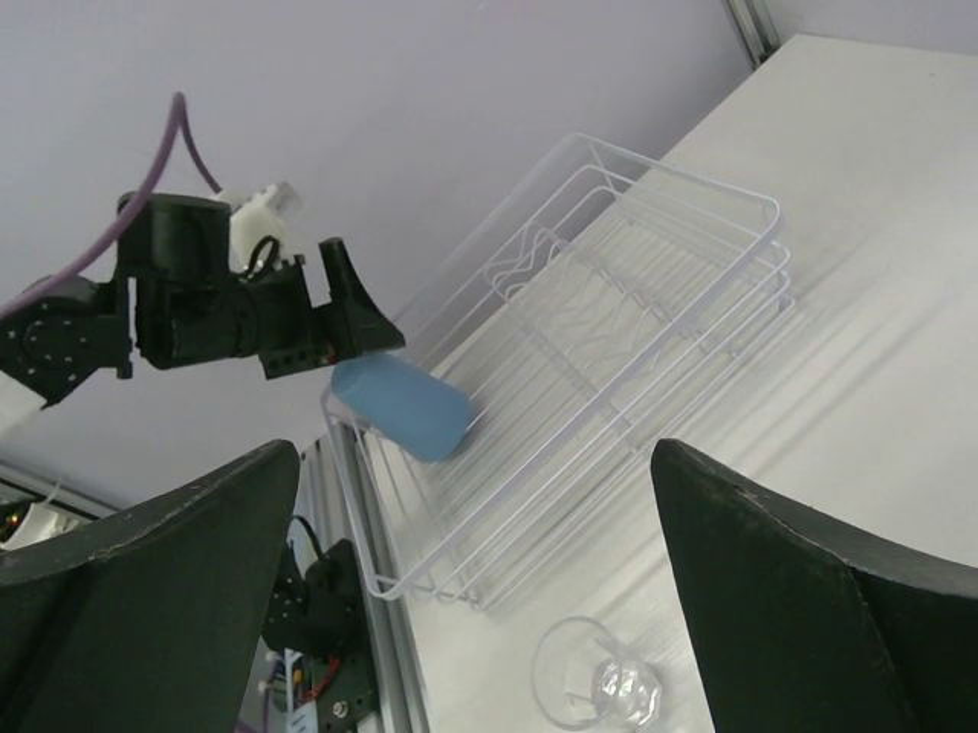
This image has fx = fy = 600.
[request] How far do I need to slide sideways to line up with the blue cup?
1: 0.07 metres right
2: 0.07 metres left
[reply] 2
[request] If we only count the gripper's forward direction, how far is the blue cup from the fingertips?
1: 0.43 metres
2: 0.17 metres
3: 0.68 metres
4: 0.27 metres
[reply] 4
